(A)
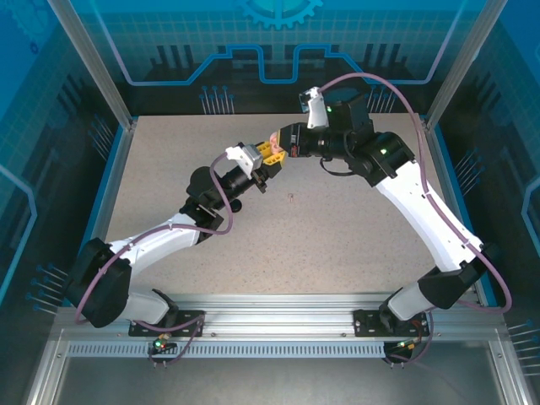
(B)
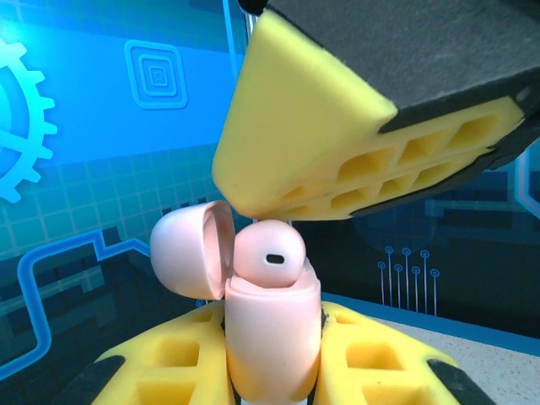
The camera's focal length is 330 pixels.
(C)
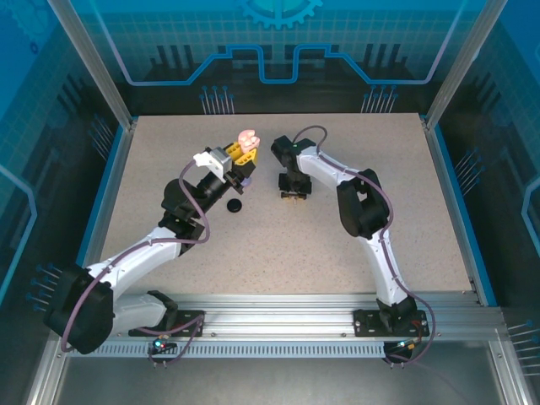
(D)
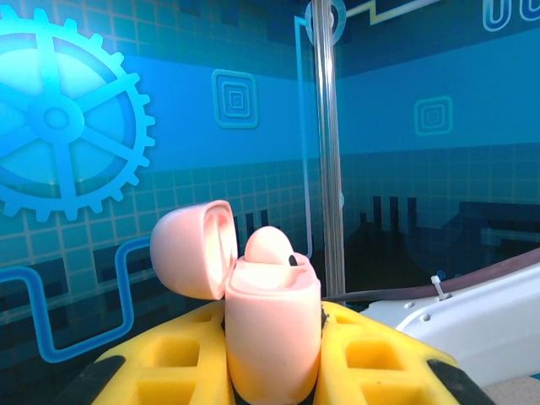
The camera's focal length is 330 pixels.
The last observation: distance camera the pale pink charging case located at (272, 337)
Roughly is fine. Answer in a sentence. The pale pink charging case located at (272, 337) sits about 6 cm away.
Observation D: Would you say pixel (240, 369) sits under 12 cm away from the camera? yep
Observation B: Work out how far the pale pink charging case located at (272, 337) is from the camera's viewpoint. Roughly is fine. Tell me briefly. About 7 cm.
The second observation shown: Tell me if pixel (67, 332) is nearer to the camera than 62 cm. yep
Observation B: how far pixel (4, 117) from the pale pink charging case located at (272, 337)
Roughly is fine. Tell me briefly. Close to 51 cm.
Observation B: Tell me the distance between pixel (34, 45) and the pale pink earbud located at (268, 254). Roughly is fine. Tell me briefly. Best guess: 55 cm.
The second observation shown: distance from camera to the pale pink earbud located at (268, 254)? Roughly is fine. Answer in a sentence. That's 7 cm.
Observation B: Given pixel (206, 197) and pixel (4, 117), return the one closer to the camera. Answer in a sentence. Pretty sure it's pixel (4, 117).
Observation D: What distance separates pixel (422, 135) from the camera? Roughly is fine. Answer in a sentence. I'd say 71 cm.
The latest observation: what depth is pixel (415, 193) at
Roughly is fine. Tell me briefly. About 73 cm from the camera.
